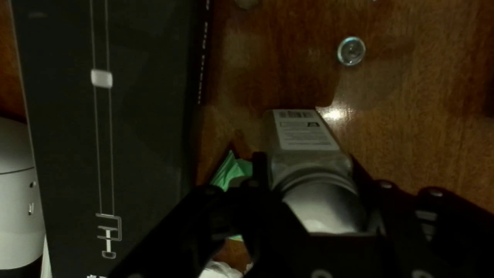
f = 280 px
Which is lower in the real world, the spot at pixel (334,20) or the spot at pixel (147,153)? the spot at pixel (334,20)
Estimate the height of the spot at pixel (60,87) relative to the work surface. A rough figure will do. 65 mm
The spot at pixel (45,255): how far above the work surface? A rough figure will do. 61 mm
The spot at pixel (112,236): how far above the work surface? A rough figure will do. 66 mm
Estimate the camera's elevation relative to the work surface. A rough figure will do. 206 mm
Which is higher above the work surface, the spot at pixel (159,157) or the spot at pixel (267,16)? the spot at pixel (159,157)
